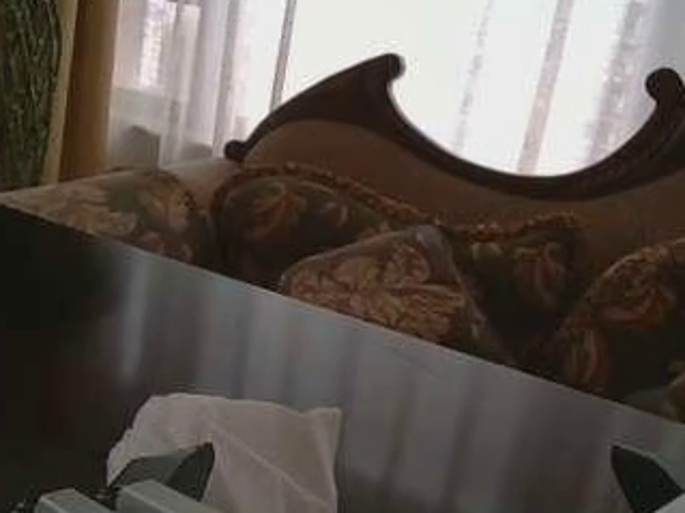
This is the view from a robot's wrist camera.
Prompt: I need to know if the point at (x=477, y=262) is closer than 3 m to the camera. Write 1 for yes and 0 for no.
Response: 1

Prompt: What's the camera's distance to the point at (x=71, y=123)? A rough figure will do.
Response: 2.7 m

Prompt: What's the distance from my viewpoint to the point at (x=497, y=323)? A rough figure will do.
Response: 1.5 m

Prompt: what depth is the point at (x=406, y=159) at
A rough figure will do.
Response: 1.7 m

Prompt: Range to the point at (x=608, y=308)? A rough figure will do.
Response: 1.4 m

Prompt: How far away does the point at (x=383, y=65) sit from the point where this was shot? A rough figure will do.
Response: 1.7 m

